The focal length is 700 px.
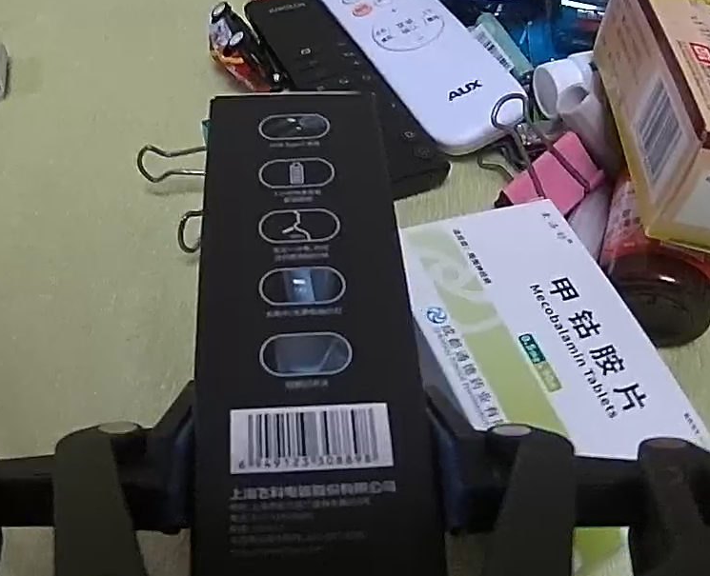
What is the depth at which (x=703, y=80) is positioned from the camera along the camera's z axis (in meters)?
0.187

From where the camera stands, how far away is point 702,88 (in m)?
0.184

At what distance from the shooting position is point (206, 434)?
10.9 centimetres

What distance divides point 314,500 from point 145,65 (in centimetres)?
30.7

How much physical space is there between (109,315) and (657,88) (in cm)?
19.8

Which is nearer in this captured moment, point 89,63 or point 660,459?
point 660,459

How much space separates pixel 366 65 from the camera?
315mm

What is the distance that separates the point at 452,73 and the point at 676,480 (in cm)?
25.0

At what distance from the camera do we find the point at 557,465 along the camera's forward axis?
87mm

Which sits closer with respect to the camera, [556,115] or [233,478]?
[233,478]

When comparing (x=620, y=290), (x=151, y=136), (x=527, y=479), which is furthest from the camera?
(x=151, y=136)

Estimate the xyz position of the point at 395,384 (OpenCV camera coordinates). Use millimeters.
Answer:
(7, 16, 116)

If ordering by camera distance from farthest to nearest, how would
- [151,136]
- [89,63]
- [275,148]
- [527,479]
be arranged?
[89,63], [151,136], [275,148], [527,479]

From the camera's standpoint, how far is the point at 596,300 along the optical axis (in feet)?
0.711

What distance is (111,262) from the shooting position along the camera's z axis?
0.255 metres

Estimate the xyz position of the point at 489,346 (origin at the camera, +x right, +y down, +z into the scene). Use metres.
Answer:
(0.039, 0.017, 0.206)

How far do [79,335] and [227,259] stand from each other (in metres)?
0.127

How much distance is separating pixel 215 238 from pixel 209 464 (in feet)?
0.147

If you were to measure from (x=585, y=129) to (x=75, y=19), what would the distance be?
0.320 m

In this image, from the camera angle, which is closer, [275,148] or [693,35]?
[275,148]

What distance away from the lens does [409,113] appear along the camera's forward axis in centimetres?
29.5

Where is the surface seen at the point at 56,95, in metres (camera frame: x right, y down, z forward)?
(-0.155, -0.099, 0.338)

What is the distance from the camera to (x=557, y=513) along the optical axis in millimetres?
75
